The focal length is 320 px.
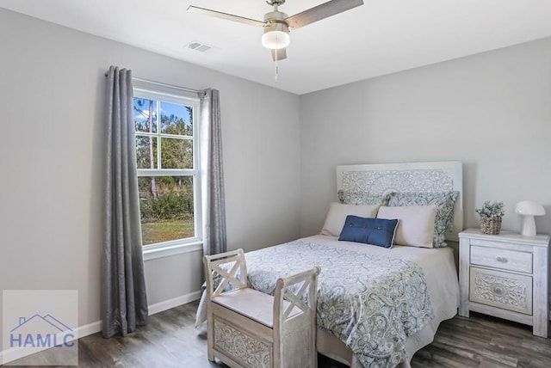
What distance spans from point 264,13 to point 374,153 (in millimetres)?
2312

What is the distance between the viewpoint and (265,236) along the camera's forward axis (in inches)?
169

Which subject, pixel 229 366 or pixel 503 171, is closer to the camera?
pixel 229 366

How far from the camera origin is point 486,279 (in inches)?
115

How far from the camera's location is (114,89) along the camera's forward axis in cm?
278

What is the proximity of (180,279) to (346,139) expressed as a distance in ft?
8.86

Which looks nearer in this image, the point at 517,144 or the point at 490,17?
the point at 490,17

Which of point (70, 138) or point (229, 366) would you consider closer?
point (229, 366)

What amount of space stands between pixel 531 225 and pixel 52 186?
13.3ft

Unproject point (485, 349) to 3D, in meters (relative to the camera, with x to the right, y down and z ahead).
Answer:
(1.59, 1.26, 2.44)

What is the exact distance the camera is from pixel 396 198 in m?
3.58

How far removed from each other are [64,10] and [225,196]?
7.31 ft

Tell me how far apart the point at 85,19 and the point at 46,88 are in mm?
625

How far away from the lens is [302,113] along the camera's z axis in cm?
481

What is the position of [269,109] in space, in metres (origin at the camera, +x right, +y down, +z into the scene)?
(-0.09, -1.00, 4.33)

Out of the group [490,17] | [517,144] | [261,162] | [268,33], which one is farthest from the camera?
[261,162]

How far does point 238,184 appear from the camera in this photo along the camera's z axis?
3.94 meters

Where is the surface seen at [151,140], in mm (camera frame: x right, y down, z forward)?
(-1253, -441, 3264)

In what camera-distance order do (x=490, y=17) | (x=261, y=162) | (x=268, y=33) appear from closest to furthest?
(x=268, y=33) < (x=490, y=17) < (x=261, y=162)

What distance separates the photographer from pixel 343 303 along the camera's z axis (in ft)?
6.51

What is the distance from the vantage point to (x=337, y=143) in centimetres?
442

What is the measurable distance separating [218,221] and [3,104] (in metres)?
2.03

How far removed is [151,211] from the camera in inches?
129
